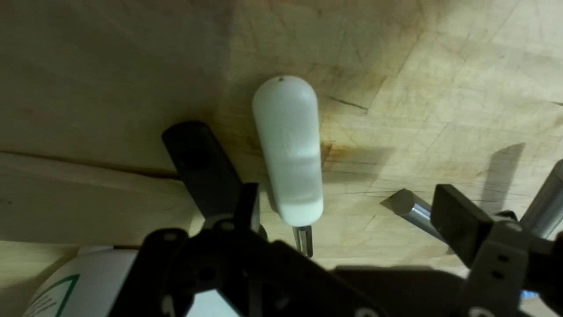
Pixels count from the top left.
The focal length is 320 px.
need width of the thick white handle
About 1.1 in across.
